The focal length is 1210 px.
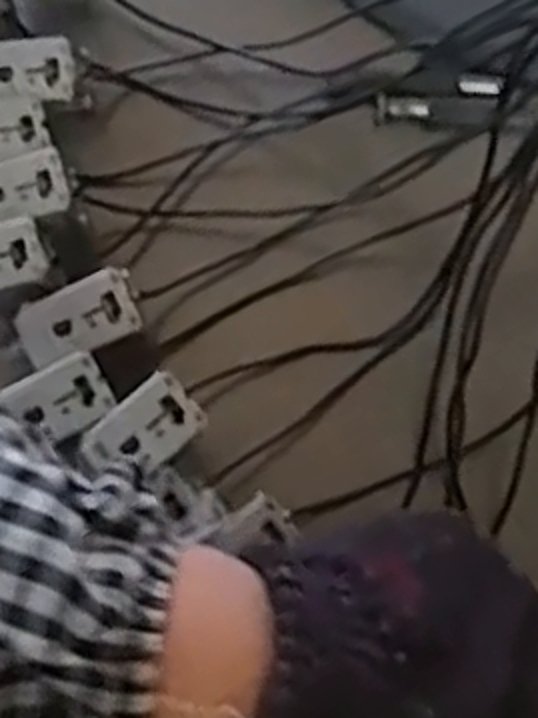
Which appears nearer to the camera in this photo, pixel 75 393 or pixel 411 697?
pixel 411 697

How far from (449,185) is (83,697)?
10.13 inches

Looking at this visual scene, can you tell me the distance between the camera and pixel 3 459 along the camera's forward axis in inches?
11.70

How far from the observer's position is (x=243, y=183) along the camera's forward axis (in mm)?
496

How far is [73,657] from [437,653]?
9.3 centimetres

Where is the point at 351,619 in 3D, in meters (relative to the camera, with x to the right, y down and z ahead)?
(0.021, 0.065, 0.317)

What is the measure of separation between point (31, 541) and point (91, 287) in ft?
0.449

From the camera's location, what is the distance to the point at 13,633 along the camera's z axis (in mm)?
279

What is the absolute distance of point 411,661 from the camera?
0.313 m

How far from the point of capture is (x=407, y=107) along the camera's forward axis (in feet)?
1.556

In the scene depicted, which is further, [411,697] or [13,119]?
[13,119]

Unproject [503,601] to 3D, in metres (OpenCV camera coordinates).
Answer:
(0.062, 0.064, 0.332)

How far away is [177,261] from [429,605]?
19.8 centimetres

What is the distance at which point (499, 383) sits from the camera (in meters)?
0.509

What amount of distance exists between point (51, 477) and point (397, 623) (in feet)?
0.309

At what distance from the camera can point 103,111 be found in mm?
499

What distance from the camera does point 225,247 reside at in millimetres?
473

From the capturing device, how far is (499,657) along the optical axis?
31.9cm

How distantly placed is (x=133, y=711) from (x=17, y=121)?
8.76 inches

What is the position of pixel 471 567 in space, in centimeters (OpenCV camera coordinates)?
(5.5, 5.6, 33.7)
